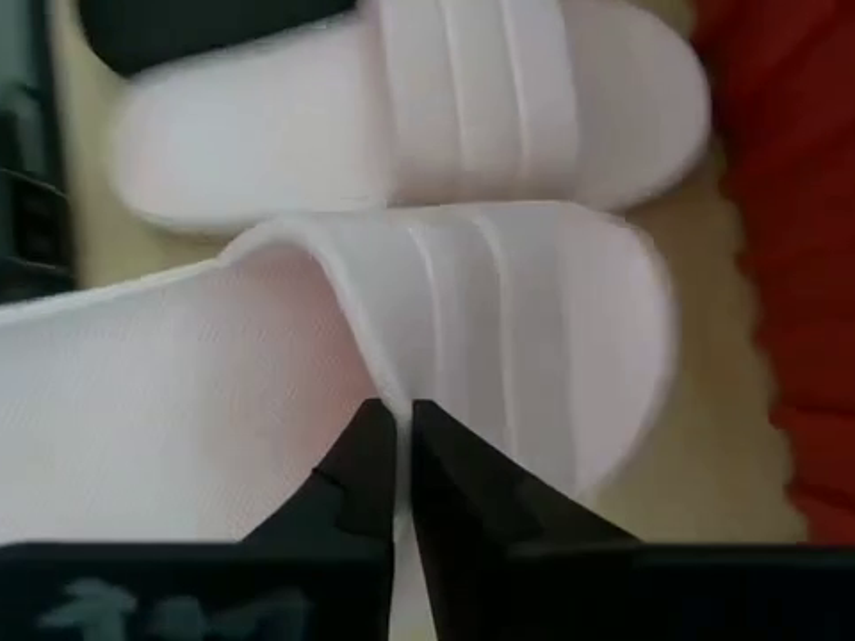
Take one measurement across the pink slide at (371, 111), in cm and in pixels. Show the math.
True span ≈ 25.1 cm
Edge pixels: (114, 127), (706, 92)
Span in pixels = √((706 - 114)² + (127 - 92)²) = 593 px
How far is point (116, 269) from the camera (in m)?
0.298
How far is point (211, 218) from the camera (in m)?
0.256
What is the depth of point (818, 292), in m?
0.195
